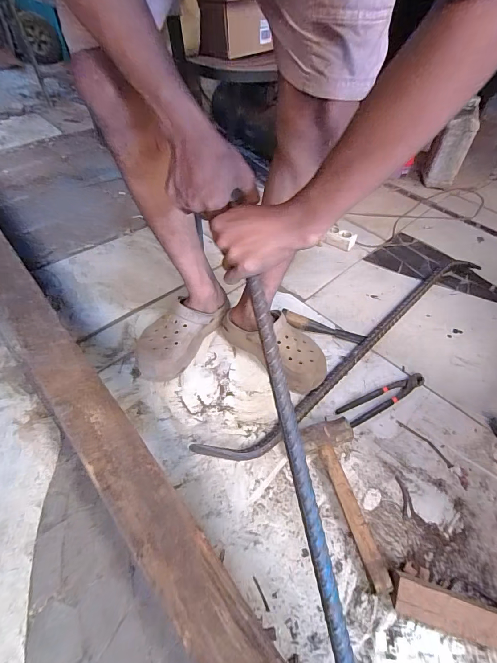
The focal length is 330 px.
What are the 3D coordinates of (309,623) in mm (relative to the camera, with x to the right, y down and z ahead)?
(91, 424, 479)

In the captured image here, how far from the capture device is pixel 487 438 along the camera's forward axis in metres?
0.660

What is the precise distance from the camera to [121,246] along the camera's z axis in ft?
3.444

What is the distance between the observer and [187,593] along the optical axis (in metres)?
0.400

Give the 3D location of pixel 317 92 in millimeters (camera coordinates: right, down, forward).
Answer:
(83, -283, 390)

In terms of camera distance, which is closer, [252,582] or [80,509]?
[252,582]

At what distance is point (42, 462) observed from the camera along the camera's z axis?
0.622 metres

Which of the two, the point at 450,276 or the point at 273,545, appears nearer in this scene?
the point at 273,545

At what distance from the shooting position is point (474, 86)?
0.780ft

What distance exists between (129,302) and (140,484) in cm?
52.3

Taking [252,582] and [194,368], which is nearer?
[252,582]

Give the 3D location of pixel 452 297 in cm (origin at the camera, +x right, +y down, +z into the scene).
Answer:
(60.7, -10.1, 94.8)

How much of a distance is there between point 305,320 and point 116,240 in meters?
0.655

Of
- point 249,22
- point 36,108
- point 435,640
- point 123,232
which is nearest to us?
point 435,640

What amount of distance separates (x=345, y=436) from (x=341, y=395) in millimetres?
119

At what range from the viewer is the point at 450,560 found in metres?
0.526

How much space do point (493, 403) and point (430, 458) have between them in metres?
0.235

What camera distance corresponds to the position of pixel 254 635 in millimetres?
384

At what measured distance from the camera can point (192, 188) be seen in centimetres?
38.2

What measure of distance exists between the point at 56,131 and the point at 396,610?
7.127 ft

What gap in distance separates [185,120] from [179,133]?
0.051 ft

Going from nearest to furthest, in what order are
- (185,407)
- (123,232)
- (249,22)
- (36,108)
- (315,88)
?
(315,88)
(185,407)
(249,22)
(123,232)
(36,108)

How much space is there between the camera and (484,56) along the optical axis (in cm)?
22.2
